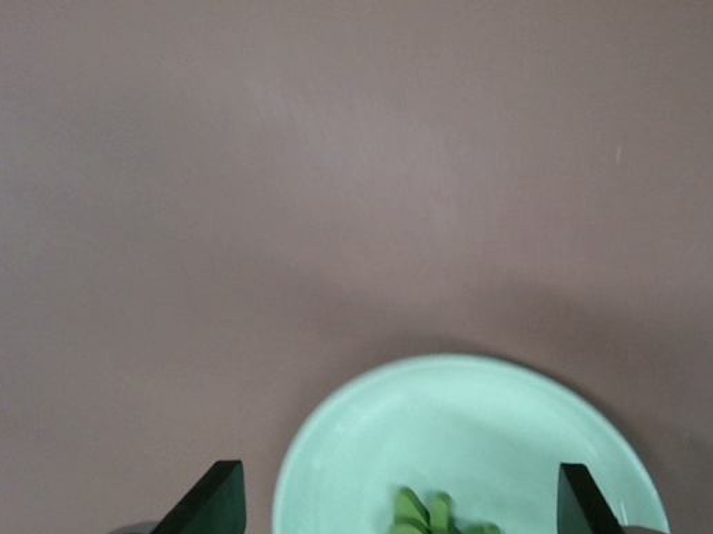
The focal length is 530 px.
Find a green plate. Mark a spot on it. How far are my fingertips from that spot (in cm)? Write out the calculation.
Where the fingertips would meet: at (400, 492), depth: about 16.4 cm
Green plate: at (477, 428), depth: about 27.9 cm
Forward = object depth - fingertip depth = 27.9 - 16.4 = 11.5 cm
Right of the fingertips: about 3.3 cm
Down from the fingertips: about 1.0 cm
Straight-line distance = sqrt(forward^2 + right^2 + down^2) = sqrt(11.5^2 + 3.3^2 + 1.0^2) = 12.0 cm
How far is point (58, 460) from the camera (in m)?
0.341
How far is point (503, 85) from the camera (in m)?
0.266
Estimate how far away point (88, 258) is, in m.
0.324
